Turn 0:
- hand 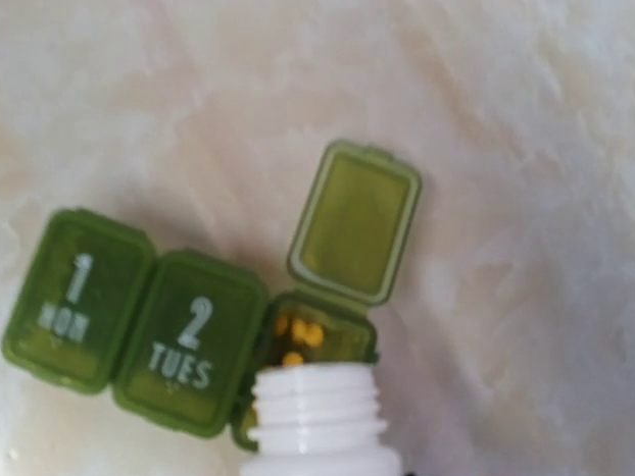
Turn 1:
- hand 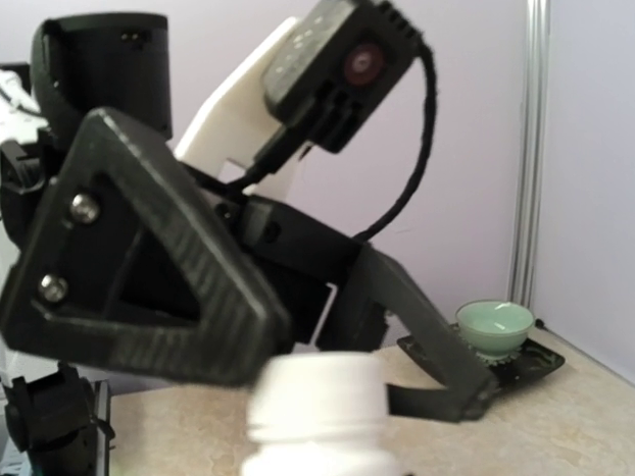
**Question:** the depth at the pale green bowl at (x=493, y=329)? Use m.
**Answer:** 0.789 m

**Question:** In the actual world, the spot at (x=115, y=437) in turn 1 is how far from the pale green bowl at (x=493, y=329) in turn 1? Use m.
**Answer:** 0.571 m

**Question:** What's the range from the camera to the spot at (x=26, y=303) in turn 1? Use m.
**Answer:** 0.115 m

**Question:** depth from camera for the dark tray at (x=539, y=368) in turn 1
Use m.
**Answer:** 0.711 m

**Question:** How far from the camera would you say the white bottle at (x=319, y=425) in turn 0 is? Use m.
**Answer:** 0.085 m

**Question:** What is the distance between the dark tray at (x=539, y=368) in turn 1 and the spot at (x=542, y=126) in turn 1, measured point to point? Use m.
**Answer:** 0.418 m

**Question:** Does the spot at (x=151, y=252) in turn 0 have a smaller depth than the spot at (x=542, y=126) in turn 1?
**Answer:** Yes

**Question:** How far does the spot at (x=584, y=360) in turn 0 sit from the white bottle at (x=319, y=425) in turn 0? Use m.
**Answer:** 0.120 m

